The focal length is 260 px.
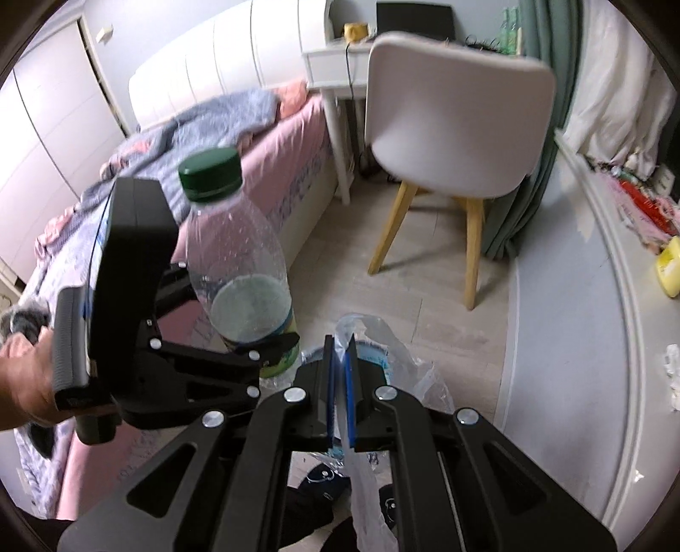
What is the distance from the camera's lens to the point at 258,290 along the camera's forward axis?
0.142 meters

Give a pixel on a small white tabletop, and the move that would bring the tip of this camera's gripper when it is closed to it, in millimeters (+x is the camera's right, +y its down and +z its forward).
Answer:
(327,60), offset (-32, -738, 473)

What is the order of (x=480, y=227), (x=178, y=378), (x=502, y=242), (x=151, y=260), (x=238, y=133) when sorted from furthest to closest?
(x=502, y=242) → (x=238, y=133) → (x=480, y=227) → (x=178, y=378) → (x=151, y=260)

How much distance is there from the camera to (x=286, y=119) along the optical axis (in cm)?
84.6

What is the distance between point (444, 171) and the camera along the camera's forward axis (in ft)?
1.678

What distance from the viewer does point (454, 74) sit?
0.258 metres

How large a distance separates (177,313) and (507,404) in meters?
0.913

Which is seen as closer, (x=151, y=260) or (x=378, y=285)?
(x=151, y=260)

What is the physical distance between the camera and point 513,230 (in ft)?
2.511

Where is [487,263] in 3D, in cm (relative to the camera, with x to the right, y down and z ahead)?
(59.7, -6.9, 91.4)

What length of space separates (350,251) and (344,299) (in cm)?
21.8

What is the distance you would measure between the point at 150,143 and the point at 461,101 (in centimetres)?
148.9

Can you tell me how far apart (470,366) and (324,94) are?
1.038m

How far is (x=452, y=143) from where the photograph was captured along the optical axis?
429 mm

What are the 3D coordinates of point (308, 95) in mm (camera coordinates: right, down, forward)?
(-126, -807, 914)

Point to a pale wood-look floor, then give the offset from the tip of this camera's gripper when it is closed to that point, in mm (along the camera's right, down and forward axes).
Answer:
(383,289), offset (162, -6, 795)

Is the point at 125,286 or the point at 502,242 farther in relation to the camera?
the point at 502,242

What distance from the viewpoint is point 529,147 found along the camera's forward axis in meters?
0.375

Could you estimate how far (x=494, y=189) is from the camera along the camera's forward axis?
52.3 centimetres
